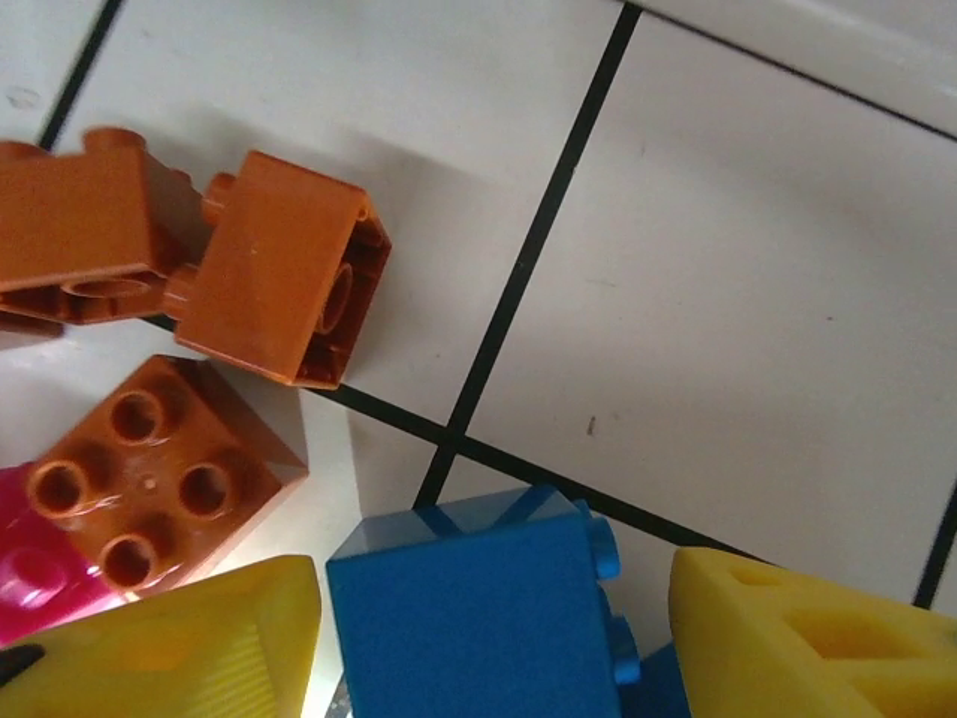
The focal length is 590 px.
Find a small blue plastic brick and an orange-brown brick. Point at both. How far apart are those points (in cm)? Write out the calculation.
Small blue plastic brick: pixel (470, 605), depth ≈ 8.5 cm
Orange-brown brick: pixel (171, 470), depth ≈ 9.7 cm
Difference in the image plane ≈ 5.2 cm
Depth difference = 9.7 - 8.5 = 1.2 cm
Total distance = sqrt(difference in the image plane^2 + depth difference^2) = sqrt(5.2^2 + 1.2^2) = 5.3 cm
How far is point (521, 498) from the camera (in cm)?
10.6
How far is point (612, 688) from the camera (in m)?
0.085
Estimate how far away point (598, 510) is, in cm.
11.7
